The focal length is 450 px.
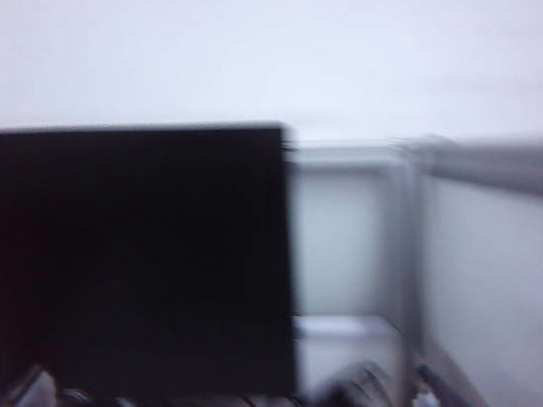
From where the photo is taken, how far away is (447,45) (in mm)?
617

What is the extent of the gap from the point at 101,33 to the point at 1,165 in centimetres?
23.4

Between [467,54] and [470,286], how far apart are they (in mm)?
319

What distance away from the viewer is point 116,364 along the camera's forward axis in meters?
0.545

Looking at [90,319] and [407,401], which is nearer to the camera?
[90,319]

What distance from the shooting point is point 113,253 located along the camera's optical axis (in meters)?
0.525

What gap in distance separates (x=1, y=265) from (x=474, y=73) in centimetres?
65.9

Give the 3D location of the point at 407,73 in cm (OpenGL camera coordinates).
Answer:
(19.1, 18.3, -62.3)

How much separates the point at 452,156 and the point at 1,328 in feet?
1.908

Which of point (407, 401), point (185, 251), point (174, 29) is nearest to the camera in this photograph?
point (185, 251)

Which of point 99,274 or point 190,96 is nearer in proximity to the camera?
point 99,274

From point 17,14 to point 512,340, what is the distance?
744 millimetres

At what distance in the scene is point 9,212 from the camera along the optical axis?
1.711 ft

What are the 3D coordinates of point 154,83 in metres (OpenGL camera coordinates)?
(-0.165, 0.170, -0.632)

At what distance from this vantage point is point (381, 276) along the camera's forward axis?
71.3cm

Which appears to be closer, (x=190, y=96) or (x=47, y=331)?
(x=47, y=331)

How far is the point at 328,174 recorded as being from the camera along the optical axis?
26.88 inches

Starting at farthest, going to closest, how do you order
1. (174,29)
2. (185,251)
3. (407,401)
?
(407,401), (174,29), (185,251)

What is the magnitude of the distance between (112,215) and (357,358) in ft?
1.491

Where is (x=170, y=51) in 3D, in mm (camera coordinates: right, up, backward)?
(-142, 213, -626)

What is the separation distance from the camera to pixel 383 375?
28.76 inches

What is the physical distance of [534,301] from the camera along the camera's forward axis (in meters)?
0.427

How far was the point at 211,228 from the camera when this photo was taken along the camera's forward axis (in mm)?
516
